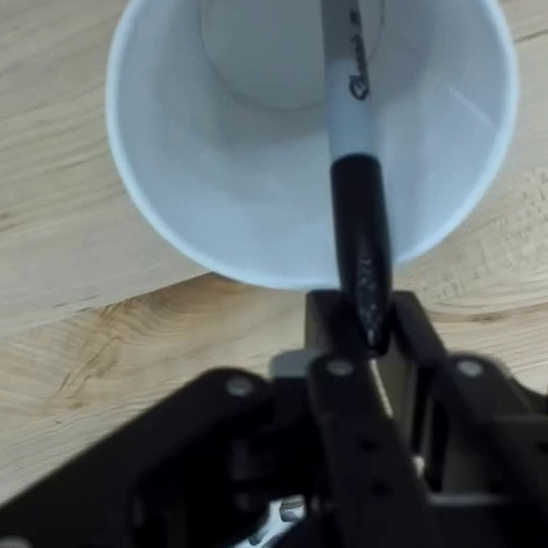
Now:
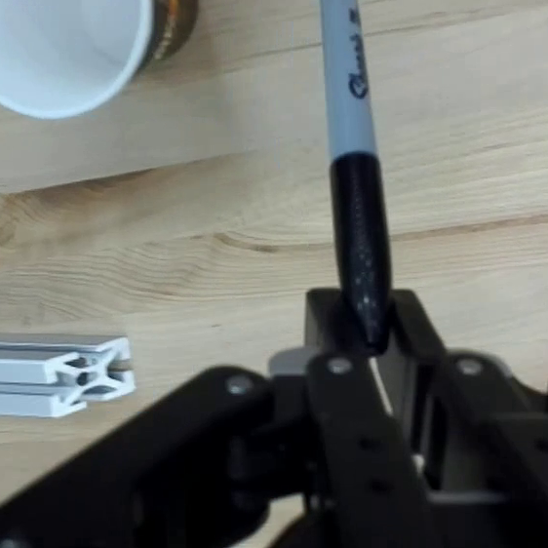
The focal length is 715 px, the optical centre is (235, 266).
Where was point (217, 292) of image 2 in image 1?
hidden
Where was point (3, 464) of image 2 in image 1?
out of view
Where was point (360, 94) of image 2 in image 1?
moved
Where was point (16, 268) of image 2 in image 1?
[124, 402]
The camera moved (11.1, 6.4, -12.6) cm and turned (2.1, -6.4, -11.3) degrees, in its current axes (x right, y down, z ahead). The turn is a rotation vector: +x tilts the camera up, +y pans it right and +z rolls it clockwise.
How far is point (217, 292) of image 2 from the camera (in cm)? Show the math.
In image 1: hidden, so can't triangulate
Depth by eye ≈ 41.8 cm
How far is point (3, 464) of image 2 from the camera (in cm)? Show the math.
In image 1: out of view, so can't triangulate
Depth by eye ≈ 50.2 cm
